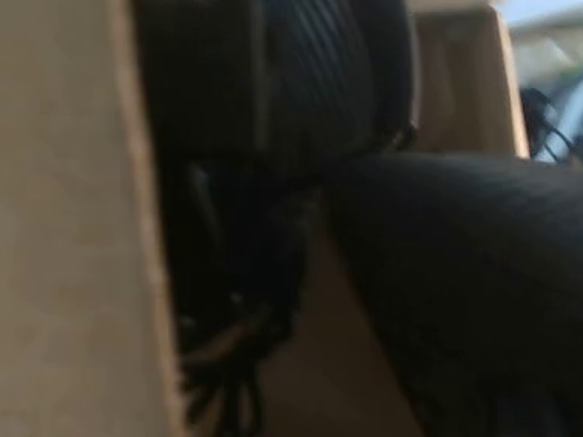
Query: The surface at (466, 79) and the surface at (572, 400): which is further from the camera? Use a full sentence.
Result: Of the pair the surface at (466, 79) and the surface at (572, 400), the one farther out is the surface at (466, 79).
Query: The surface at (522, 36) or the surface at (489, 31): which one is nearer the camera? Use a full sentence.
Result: Measured from the camera, the closer of the surface at (522, 36) and the surface at (489, 31) is the surface at (489, 31).
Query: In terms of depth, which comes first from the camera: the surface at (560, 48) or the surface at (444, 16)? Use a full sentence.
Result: Weighing the surface at (560, 48) against the surface at (444, 16) for camera distance, the nearer is the surface at (444, 16).
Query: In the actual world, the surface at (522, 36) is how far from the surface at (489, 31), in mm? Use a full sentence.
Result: As the crow flies, the surface at (522, 36) to the surface at (489, 31) is 934 mm.
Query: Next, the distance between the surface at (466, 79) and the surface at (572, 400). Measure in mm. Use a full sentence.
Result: A straight line from the surface at (466, 79) to the surface at (572, 400) would be 262 mm long.
